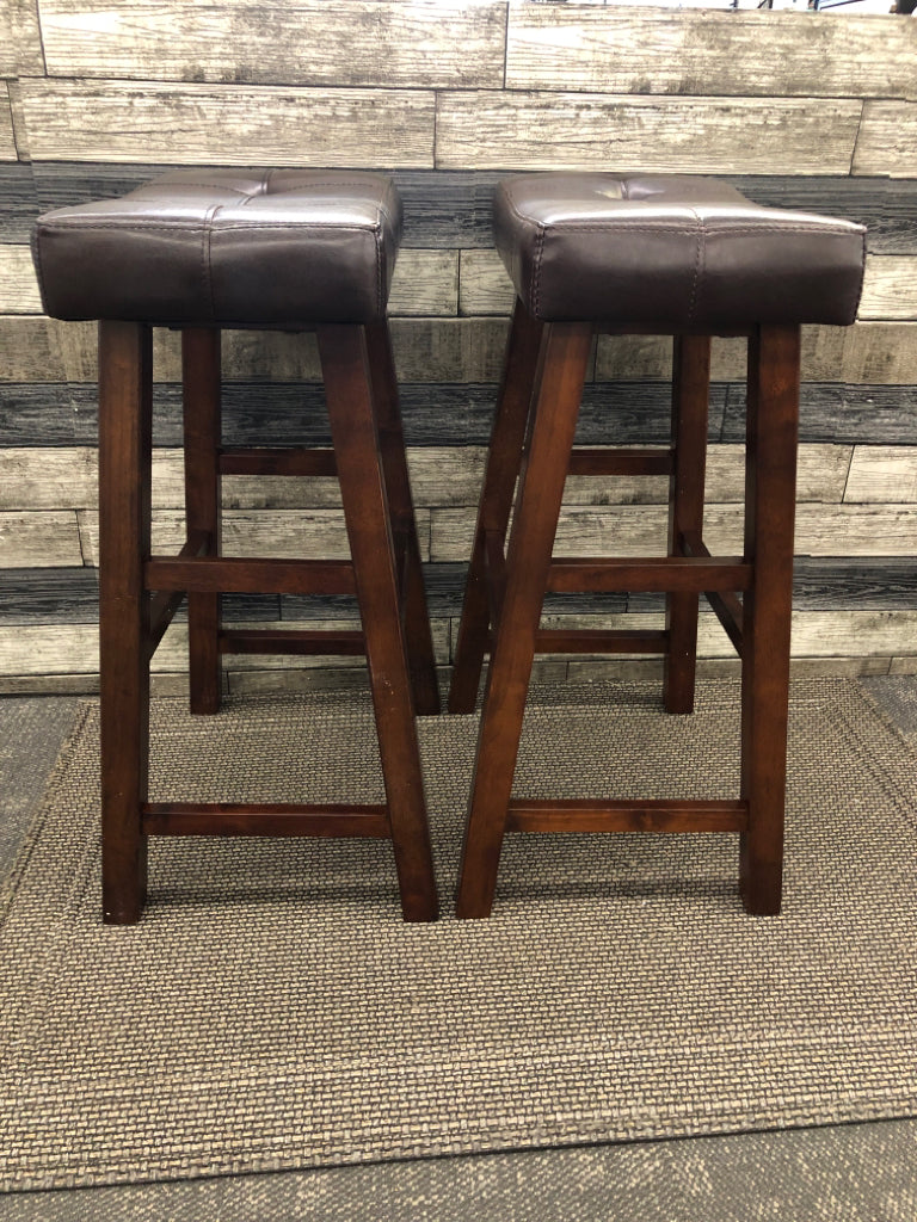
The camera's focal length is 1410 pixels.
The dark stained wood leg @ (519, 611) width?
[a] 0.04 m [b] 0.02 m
[a]
